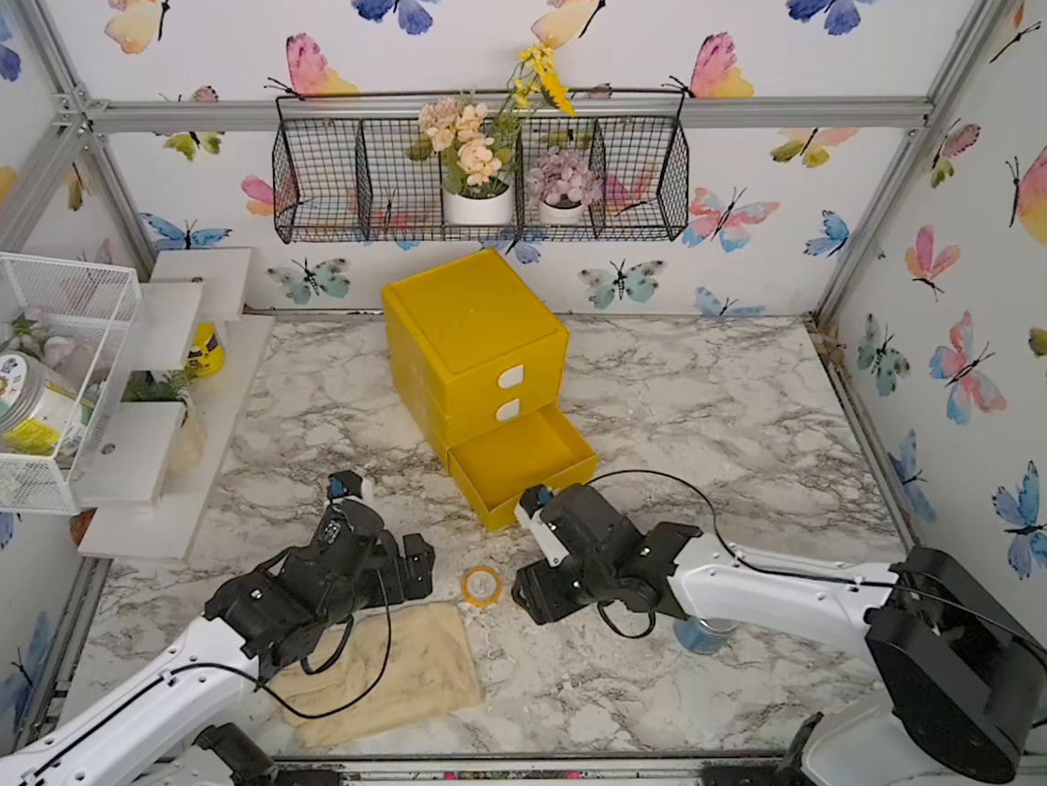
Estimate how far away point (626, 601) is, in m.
0.657
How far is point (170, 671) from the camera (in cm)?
50.4
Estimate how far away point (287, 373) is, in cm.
115.5
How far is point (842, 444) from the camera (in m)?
1.068
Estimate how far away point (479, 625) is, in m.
0.884
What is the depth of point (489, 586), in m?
0.917
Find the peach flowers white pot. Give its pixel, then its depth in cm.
(473, 145), 81.9 cm
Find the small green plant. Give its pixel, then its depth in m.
(168, 384), 0.984 m
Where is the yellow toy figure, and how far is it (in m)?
(211, 356), 1.100 m
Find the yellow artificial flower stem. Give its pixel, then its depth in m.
(537, 74), 0.834 m
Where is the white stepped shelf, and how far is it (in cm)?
(136, 505), 96.7 cm
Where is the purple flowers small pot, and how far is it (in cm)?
(562, 184), 89.0 cm
